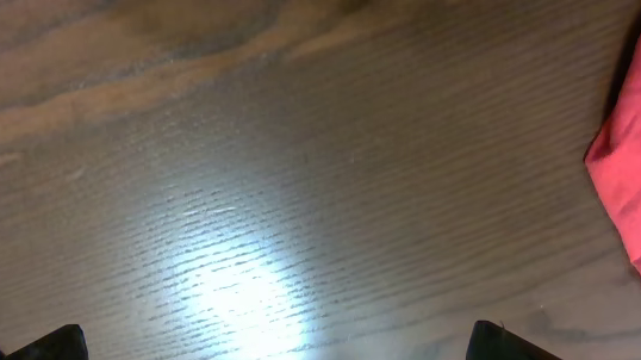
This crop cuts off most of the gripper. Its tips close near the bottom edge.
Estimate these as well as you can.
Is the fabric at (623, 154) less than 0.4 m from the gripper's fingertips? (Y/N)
Y.
